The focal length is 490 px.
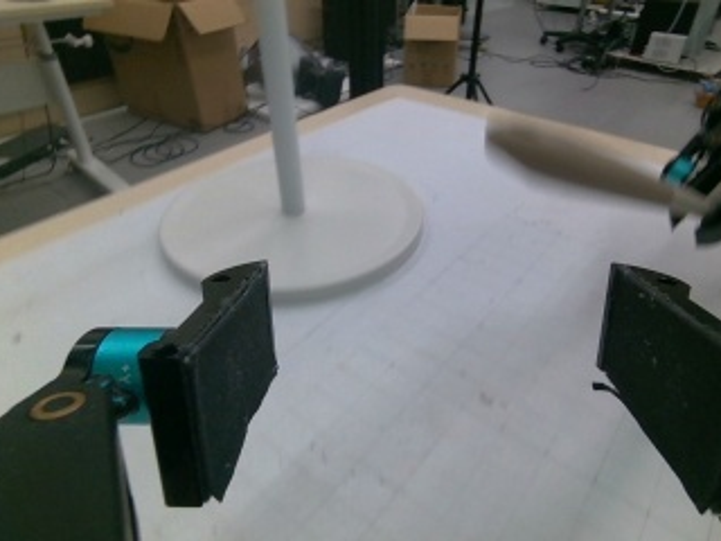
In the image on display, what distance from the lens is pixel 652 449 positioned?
0.234 meters

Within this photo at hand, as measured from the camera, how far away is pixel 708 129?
258mm

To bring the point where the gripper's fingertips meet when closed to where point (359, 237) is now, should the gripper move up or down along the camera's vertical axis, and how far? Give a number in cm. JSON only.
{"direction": "up", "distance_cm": 3.2}

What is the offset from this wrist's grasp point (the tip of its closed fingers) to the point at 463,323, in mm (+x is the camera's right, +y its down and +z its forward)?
(49, 26, 198)

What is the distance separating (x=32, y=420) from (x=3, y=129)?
2.533 meters

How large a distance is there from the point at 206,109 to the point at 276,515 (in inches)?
85.80

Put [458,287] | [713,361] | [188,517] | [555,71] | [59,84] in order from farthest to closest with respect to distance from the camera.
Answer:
[555,71] → [59,84] → [458,287] → [188,517] → [713,361]

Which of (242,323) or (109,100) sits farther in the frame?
(109,100)

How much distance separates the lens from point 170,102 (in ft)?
7.173

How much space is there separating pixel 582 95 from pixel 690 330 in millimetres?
2930

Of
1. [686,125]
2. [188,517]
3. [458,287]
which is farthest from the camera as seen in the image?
[686,125]

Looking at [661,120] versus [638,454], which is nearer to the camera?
[638,454]

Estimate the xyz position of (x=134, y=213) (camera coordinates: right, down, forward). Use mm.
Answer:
(-190, -49, 424)

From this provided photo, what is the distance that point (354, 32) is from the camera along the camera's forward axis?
7.223ft

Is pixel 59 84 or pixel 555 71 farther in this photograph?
pixel 555 71

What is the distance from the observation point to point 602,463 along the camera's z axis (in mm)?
230

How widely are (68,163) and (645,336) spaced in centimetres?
218.5

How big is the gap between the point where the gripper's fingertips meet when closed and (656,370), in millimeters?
48

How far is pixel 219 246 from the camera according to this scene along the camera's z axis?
36.5 centimetres

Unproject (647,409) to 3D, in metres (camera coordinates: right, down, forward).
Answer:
(0.052, 0.025, 0.085)

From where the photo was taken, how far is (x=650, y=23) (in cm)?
282.1

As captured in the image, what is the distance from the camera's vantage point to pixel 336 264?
34.4 centimetres

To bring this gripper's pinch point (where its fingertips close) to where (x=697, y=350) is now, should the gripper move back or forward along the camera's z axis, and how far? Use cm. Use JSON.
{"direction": "back", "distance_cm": 4.1}

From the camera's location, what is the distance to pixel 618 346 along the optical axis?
3.79 inches

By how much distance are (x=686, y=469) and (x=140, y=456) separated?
23.8 centimetres

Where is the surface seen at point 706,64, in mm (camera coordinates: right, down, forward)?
(2084, -1244, 2803)

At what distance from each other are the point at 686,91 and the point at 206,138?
259.2 cm
